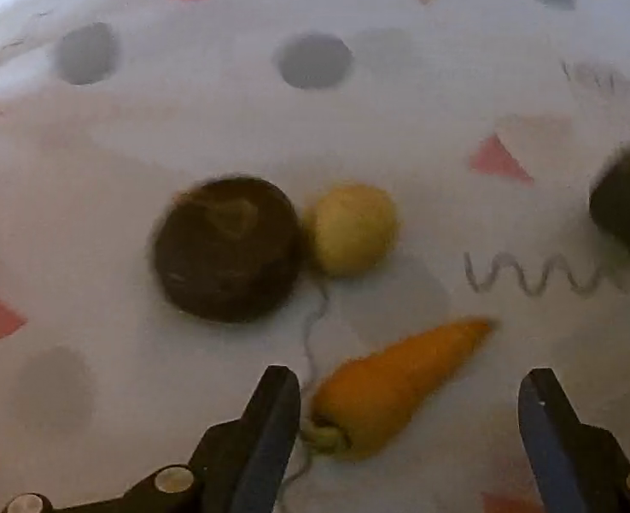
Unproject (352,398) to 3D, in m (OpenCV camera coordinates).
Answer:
(0.008, 0.032, 0.114)

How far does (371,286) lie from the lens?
0.483 ft

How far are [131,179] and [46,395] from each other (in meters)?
0.078

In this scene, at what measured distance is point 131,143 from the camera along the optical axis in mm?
182

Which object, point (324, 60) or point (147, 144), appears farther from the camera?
point (324, 60)

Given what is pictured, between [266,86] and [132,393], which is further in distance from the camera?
[266,86]

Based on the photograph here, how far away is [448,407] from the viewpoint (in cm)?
12.6

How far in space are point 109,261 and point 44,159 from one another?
0.058m

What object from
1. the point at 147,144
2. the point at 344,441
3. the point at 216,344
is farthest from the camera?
the point at 147,144

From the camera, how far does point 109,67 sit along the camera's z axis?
19.9 centimetres

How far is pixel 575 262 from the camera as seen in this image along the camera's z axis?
0.148m

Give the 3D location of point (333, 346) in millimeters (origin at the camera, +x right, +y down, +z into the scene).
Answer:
(5, 24, 138)

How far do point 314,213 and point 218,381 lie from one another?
0.170ft

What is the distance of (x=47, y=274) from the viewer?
152 mm

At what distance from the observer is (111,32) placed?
0.634 ft

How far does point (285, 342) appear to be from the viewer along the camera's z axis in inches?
5.45

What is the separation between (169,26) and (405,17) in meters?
0.104

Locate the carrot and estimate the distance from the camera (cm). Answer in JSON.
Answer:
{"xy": [399, 384], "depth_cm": 11.8}
